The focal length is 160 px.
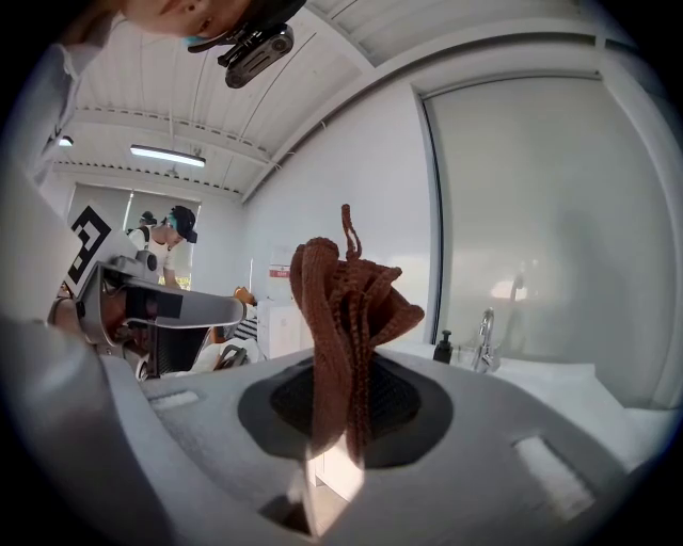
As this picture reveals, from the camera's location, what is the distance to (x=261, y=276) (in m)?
2.238

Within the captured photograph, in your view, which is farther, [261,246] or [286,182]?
[261,246]

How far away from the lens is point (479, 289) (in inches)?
24.94

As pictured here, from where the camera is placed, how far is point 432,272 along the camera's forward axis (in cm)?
71.4

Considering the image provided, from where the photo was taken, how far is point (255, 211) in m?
2.876

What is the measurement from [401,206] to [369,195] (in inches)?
9.96

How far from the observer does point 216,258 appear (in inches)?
120.32

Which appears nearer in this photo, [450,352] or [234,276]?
[450,352]

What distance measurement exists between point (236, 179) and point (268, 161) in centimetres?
130.2

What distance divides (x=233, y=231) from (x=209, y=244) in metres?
0.618

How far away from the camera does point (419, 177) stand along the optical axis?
74.0cm

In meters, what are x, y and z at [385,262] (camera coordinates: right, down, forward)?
(0.225, -0.029, 0.854)

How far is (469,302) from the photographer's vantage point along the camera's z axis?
66.3 cm

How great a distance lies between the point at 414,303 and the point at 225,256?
396.2 cm

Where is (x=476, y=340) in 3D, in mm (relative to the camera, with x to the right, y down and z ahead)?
(638, 351, 608)

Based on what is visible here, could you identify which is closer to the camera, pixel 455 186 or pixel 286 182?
pixel 455 186

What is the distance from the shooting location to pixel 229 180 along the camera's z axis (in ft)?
8.961
